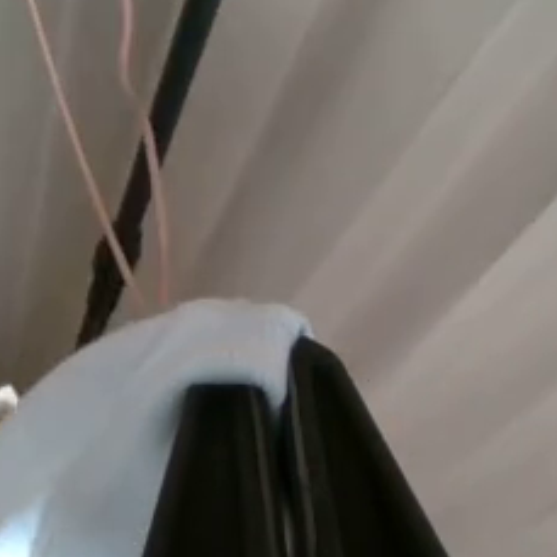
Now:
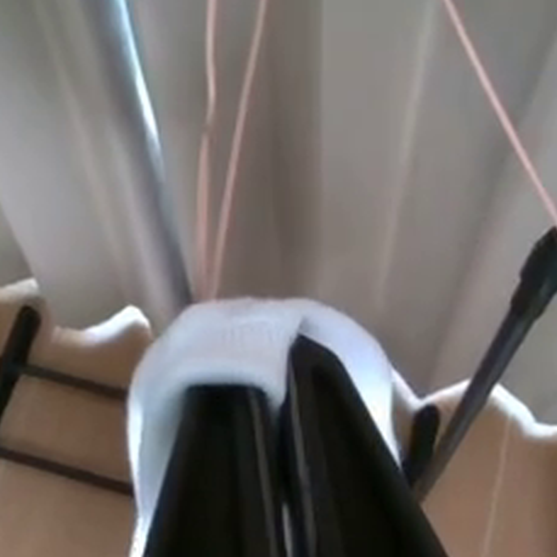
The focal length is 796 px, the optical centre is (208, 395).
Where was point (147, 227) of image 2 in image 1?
out of view
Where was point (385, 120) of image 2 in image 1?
[16, 141]
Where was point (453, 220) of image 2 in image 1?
[76, 254]
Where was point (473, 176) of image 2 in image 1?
[91, 210]
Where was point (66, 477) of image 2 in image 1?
out of view
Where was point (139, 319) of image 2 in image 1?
out of view
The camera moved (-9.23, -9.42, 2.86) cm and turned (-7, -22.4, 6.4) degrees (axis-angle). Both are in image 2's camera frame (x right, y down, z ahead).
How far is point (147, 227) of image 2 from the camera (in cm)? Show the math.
Match in image 1: out of view, so can't triangulate
Depth by eye ≈ 108.0 cm
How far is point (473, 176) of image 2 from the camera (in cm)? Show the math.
Match in image 1: (91, 210)
Lens distortion: small
Corrected for the turn = (91, 210) rotated by (7, 22.4, -6.4) degrees = (381, 96)
Disparity in x = 381 − 473 = -92 px
Pixels from centre = 381 − 208 = 173 px
Depth = (focal length × move right − pixels from centre × move ahead) ÷ disparity = (796 × (-9.23) − 173 × 2.86) ÷ (-92) = (-7347.08 − 494.78) ÷ (-92) = -7841.86 ÷ (-92) = 85.2 cm
